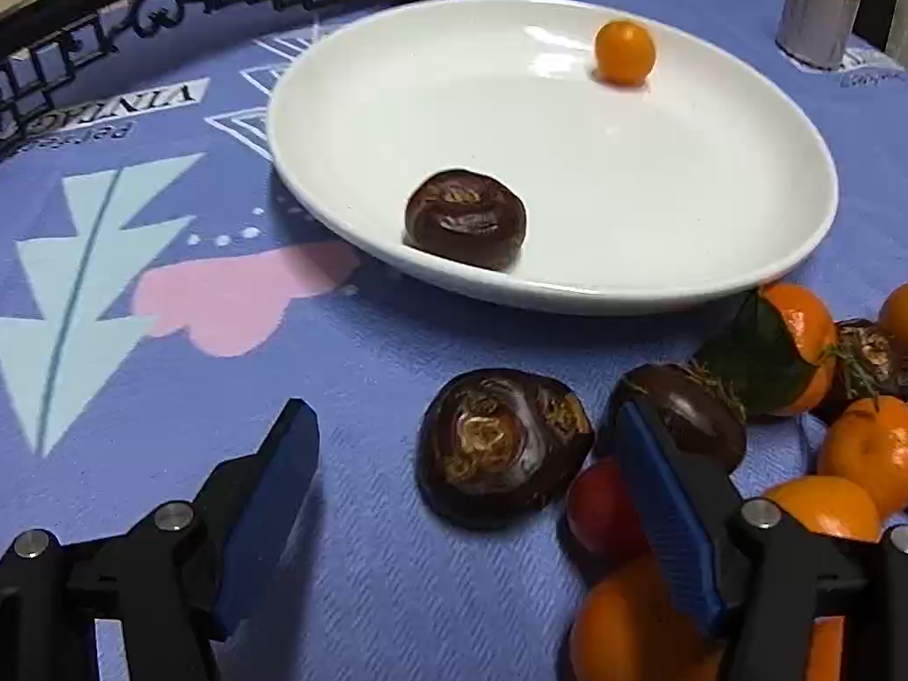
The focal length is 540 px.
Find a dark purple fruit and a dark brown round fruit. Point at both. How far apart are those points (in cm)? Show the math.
Dark purple fruit: at (461, 215), depth ≈ 17.3 cm
Dark brown round fruit: at (505, 438), depth ≈ 12.9 cm
Offset in the image plane ≈ 6.0 cm
Depth offset = 17.3 - 12.9 = 4.4 cm
Distance = sqrt(offset in the image plane^2 + depth offset^2) = sqrt(6.0^2 + 4.4^2) = 7.4 cm
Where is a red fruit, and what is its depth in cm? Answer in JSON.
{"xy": [603, 518], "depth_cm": 11.3}
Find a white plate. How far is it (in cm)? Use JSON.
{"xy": [691, 187], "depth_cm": 23.0}
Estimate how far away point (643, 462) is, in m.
0.099
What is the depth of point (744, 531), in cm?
6.9
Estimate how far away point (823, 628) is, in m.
0.074
